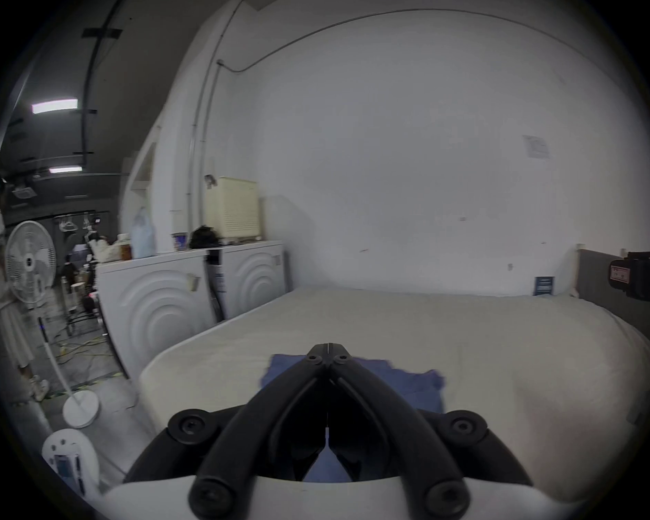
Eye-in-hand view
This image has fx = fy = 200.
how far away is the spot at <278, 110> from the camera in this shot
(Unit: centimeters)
That's 145.2 cm.

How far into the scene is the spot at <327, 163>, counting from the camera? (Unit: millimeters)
The camera is 1330 mm from the spot at <327, 163>.

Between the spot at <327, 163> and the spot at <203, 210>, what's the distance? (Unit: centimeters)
approx 129.1 cm

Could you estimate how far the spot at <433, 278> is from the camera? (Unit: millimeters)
Around 1105 mm.

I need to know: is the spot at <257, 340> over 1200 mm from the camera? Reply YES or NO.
NO

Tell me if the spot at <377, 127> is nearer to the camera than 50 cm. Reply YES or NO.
NO

